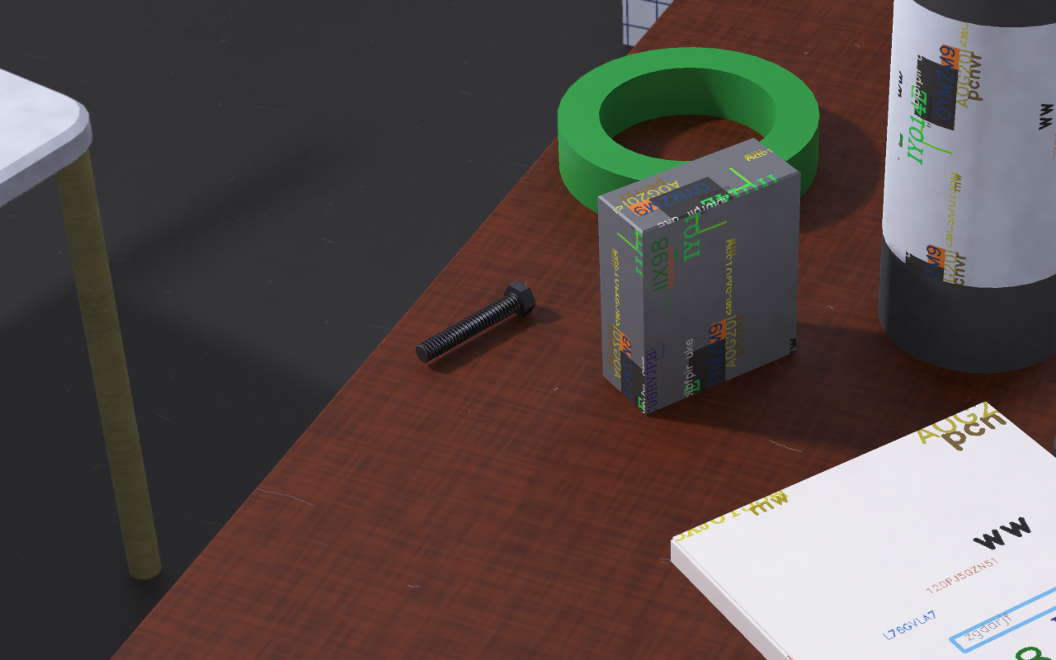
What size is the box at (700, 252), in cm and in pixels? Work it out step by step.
Real span ≈ 8.9 cm
Edges: (698, 158), (705, 389)
Span in the image = sqrt((705 - 698)^2 + (389 - 158)^2) = 231 px
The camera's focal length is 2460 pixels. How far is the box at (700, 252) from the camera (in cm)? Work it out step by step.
Depth = focal length * real span / span in the image = 2460 * 8.9 / 231 = 94.8 cm
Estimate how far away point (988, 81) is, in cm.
85.9
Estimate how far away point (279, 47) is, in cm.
286.6
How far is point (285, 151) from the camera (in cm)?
268.3
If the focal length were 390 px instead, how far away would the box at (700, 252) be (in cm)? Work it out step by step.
Depth = focal length * real span / span in the image = 390 * 8.9 / 231 = 15.0 cm
